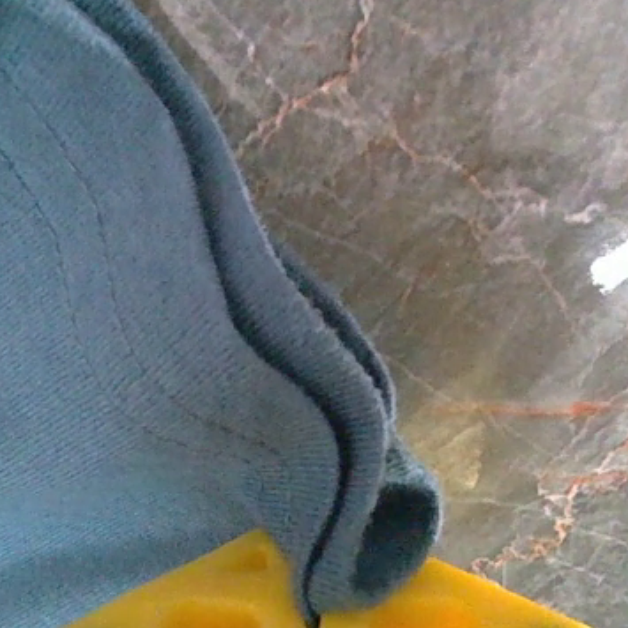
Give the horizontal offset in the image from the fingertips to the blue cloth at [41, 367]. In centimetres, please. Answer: Left: 3.5 cm
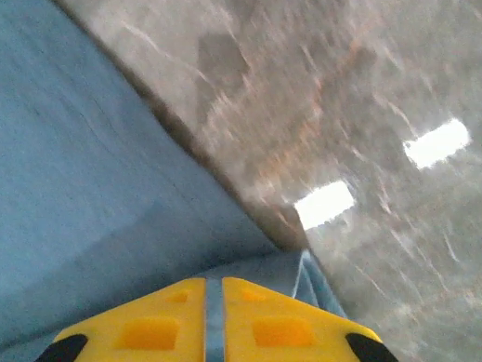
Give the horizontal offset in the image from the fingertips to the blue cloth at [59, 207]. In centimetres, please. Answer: Left: 5.4 cm
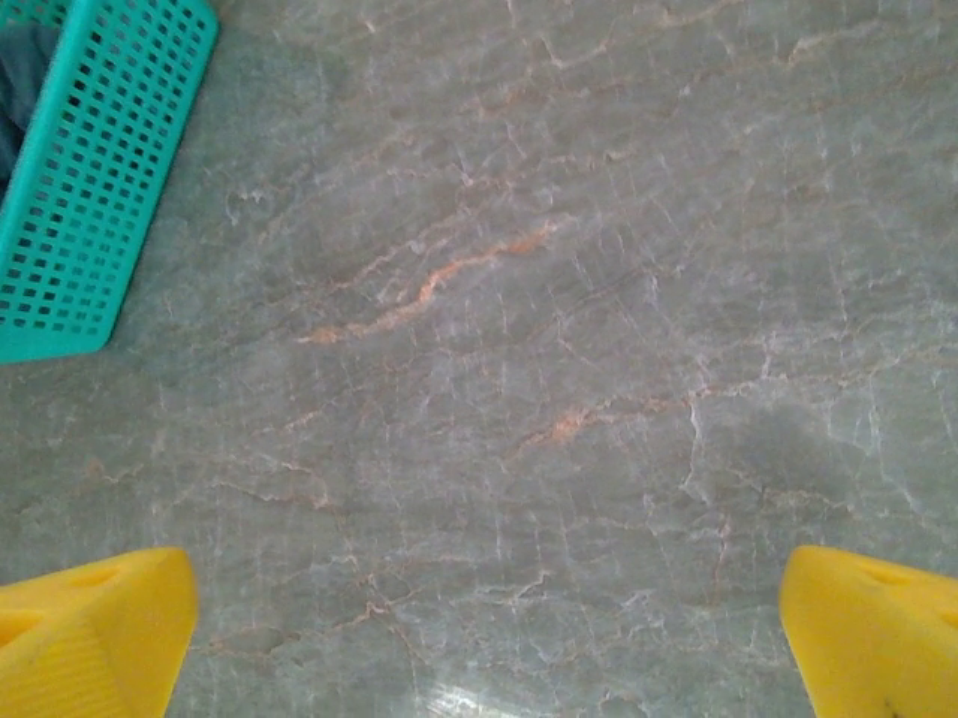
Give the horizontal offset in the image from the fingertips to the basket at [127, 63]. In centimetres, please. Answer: Left: 24.0 cm
